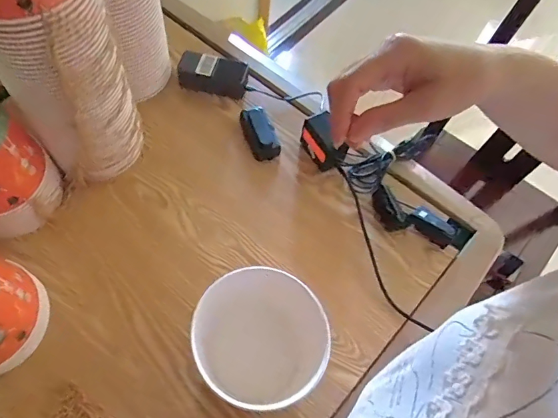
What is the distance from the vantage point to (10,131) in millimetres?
569

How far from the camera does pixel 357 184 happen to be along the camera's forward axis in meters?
0.761

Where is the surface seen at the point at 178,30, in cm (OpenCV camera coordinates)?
(-21.7, -38.5, 91.4)

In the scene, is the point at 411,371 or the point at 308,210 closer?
the point at 411,371

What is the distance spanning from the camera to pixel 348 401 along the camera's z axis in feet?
2.015

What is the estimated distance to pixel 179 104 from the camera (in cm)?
81.4

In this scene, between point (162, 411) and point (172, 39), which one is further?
point (172, 39)

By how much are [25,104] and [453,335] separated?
0.584 meters

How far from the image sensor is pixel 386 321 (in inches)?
26.36

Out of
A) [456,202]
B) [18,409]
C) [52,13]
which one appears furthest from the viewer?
[456,202]

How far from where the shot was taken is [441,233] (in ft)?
2.357

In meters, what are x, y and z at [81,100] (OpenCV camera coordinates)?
(-0.262, -0.144, 0.549)

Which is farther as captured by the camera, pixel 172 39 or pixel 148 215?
pixel 172 39

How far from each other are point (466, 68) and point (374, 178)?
0.452 metres

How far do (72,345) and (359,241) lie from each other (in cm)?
46.6

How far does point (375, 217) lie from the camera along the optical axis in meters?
0.752

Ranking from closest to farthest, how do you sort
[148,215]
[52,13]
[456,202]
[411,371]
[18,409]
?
[411,371]
[52,13]
[18,409]
[148,215]
[456,202]

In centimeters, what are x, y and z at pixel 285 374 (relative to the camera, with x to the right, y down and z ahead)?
(0.7, 23.1, 61.6)

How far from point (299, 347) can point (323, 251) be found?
0.157m

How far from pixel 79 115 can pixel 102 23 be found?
12.4 cm

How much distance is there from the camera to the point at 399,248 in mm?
734

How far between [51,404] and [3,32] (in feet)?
1.546

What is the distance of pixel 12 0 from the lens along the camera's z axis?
0.415 m
